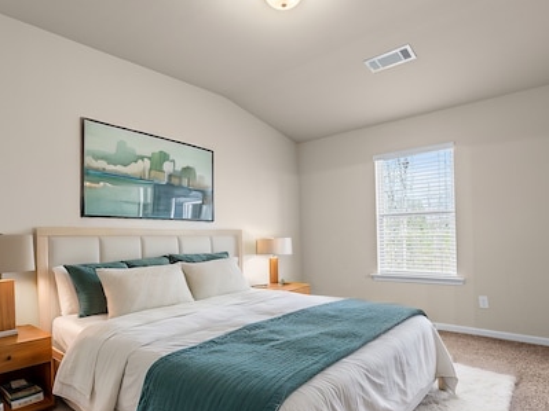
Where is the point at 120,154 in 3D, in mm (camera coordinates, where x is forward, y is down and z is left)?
(3308, -446, 1396)

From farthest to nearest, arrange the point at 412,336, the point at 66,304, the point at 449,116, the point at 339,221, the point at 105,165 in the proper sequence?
1. the point at 339,221
2. the point at 449,116
3. the point at 105,165
4. the point at 66,304
5. the point at 412,336

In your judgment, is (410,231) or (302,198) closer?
(410,231)

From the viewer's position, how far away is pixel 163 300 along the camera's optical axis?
8.96 feet

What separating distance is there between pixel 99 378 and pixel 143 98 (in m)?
2.59

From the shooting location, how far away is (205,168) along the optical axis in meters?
4.07

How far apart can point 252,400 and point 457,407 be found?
5.85ft

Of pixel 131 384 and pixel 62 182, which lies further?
pixel 62 182

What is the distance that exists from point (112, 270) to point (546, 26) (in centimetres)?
383

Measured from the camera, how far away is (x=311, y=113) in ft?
15.3

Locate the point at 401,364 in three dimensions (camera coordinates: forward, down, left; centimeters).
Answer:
(199, 89, -70)

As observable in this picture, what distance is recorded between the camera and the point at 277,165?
515cm

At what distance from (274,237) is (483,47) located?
301cm

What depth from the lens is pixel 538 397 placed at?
2508mm

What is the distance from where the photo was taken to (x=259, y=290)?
3548 millimetres

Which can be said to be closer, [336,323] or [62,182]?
[336,323]

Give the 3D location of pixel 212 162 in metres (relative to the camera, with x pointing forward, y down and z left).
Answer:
(4.16, -0.46, 0.71)

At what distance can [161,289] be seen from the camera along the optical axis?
109 inches

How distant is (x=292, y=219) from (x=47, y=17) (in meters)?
3.57

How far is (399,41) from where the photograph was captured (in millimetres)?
3304

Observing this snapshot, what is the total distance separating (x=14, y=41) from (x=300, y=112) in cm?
293

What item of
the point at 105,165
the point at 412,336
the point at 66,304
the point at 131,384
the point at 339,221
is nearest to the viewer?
the point at 131,384

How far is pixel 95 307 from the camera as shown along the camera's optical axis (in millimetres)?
2566
